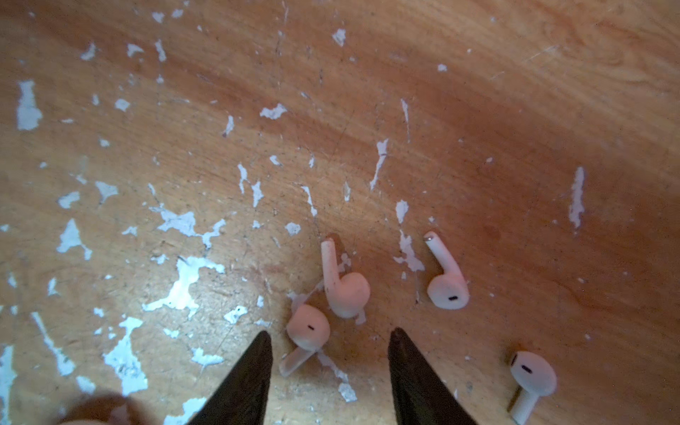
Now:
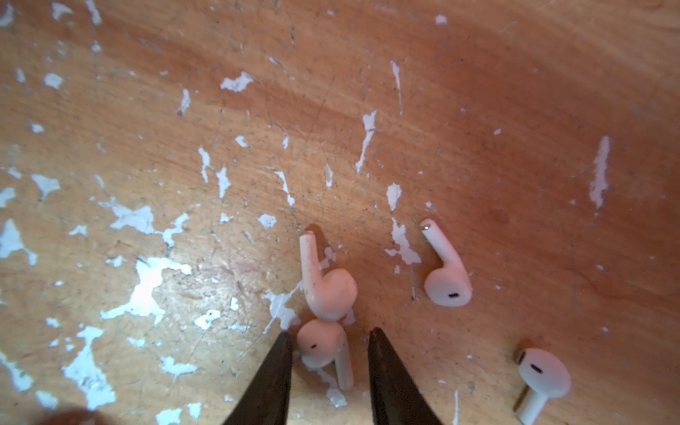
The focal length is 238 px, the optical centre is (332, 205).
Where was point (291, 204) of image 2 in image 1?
[314, 215]
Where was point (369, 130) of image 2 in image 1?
[381, 154]
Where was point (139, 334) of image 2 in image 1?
[174, 326]
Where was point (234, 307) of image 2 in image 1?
[259, 304]
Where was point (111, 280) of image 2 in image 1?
[154, 276]
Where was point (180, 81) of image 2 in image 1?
[226, 109]
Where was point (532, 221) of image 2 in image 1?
[520, 237]
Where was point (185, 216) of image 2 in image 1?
[222, 221]
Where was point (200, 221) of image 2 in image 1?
[235, 226]
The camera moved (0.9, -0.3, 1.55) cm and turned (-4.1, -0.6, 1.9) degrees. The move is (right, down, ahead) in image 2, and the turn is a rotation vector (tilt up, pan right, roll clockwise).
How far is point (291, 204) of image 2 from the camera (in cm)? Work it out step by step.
Match in image 1: (314, 215)
Lens distortion: small
Without the rotation = (314, 215) rotated by (4.1, 0.6, -1.9) degrees = (317, 199)
Disparity in x = 317 - 291 = 26 px
Pixels from centre = 317 - 332 = -15 px
Depth = (focal length · move right - pixels from centre · move ahead) / disparity = (238 · 0.9 - (-15) · 1.55) / 26 = (214.2 - (-23.25)) / 26 = 237.45 / 26 = 9.1 cm
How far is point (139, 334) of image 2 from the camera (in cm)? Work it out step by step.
Match in image 1: (174, 326)
Lens distortion: small, but non-square pixels can throw off triangulation
Depth by eye ≈ 9.4 cm
